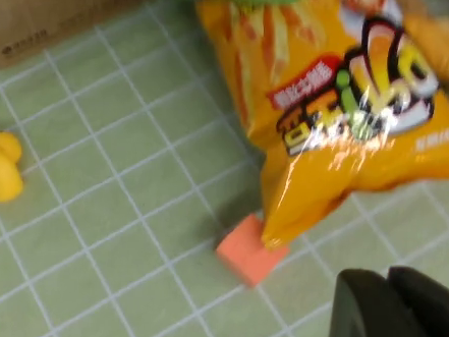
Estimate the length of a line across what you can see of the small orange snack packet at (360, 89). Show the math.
Real size ~ 13.1 cm
Opposite edges: (242, 123), (432, 70)
Apparent size = sqrt((432 - 242)**2 + (123 - 70)**2) = 197 px
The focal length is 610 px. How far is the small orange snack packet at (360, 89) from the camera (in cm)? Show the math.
Depth = focal length * real size / apparent size = 610 * 13.1 / 197 = 40.6 cm
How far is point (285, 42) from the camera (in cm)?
41.4
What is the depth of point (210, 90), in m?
0.502
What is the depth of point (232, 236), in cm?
42.2
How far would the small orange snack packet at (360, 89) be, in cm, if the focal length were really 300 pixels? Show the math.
Depth = focal length * real size / apparent size = 300 * 13.1 / 197 = 19.9 cm
